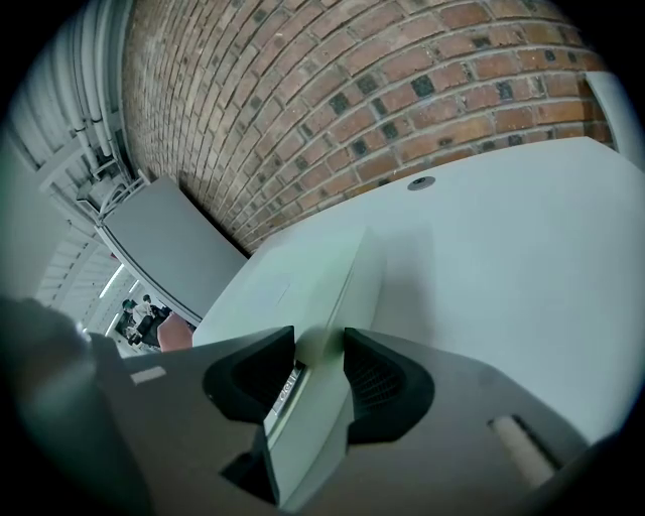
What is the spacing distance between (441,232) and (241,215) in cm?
88.2

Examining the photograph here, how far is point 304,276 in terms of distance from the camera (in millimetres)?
146

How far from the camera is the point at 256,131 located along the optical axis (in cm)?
38.6

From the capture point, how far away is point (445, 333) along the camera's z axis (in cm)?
9.6

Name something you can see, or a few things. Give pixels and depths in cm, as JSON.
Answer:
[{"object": "tiny label", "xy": [286, 381], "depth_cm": 9.0}]

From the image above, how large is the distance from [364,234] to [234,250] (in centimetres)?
103.4

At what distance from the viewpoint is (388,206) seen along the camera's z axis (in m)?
0.283

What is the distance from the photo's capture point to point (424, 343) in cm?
10.2

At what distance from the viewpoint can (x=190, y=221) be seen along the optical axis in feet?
2.532

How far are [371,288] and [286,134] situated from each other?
0.473 meters

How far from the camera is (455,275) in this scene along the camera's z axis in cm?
12.1

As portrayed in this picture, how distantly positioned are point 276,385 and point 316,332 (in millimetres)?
46

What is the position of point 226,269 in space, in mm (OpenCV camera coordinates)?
(-622, 90, 903)

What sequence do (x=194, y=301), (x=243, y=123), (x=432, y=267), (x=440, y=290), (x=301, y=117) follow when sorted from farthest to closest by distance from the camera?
(x=194, y=301) → (x=243, y=123) → (x=301, y=117) → (x=432, y=267) → (x=440, y=290)

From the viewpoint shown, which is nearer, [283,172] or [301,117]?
[301,117]

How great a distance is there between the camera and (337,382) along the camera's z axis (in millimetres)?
99

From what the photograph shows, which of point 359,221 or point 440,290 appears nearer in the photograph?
point 440,290

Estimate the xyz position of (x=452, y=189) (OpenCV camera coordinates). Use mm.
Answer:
(217, -109, 193)
